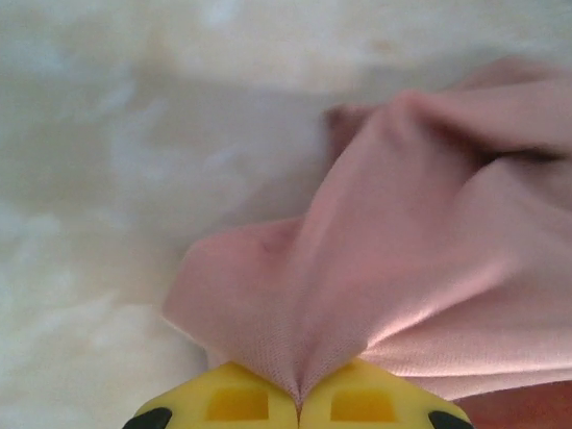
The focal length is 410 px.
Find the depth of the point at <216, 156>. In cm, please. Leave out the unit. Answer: 17.6
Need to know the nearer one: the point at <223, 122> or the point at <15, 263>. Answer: point at <15, 263>
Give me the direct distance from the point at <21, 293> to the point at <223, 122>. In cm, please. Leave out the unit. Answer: 10.0
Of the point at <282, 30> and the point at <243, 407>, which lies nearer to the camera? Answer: point at <243, 407>
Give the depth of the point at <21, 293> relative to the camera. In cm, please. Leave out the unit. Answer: 13.6
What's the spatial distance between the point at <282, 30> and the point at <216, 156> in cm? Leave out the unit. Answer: 7.7
